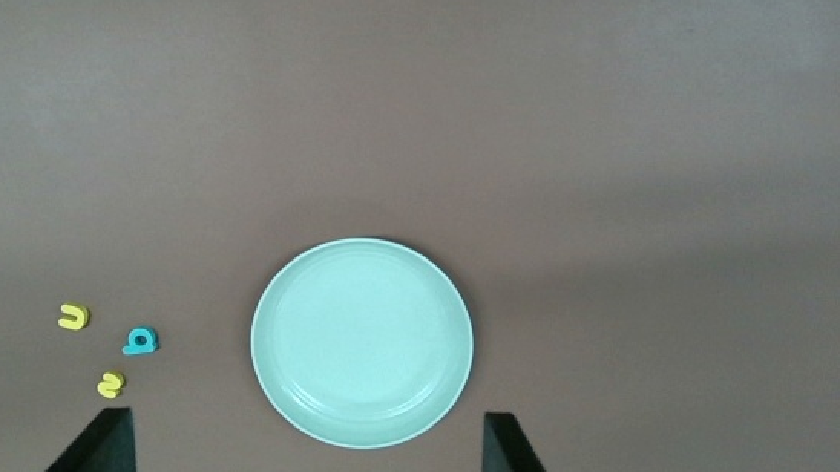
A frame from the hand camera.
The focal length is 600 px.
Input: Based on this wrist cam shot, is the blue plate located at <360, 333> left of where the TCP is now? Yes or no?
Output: no
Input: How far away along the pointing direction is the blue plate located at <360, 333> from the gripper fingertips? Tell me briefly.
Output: Approx. 37.3 cm.
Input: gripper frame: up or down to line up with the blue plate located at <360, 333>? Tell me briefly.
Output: The gripper should go down.
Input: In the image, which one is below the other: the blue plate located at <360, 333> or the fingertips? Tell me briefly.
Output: In the image, the fingertips are below the blue plate located at <360, 333>.
